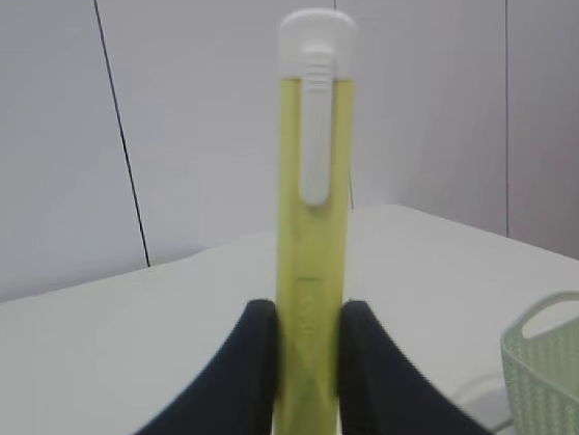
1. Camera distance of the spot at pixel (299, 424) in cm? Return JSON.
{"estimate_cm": 11.1}
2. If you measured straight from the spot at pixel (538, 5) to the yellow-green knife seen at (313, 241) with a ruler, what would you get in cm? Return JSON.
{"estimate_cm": 120.0}
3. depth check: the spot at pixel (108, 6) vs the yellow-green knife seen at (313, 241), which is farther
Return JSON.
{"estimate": "spot at pixel (108, 6)"}
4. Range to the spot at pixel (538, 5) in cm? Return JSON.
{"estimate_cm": 107.9}
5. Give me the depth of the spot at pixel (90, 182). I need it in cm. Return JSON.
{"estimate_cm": 80.4}
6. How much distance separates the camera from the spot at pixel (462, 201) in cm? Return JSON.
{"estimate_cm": 112.7}
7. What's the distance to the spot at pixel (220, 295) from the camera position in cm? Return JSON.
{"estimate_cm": 70.4}
